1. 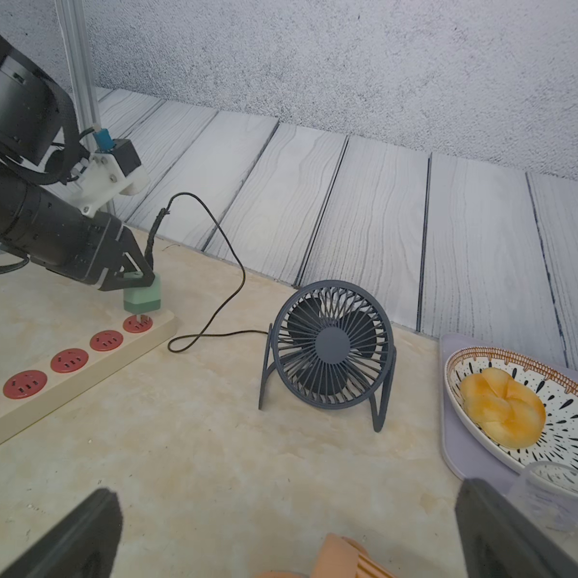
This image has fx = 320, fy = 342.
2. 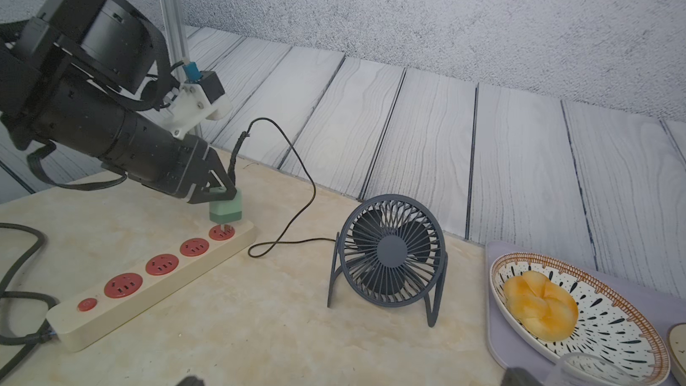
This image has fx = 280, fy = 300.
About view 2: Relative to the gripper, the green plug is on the left.
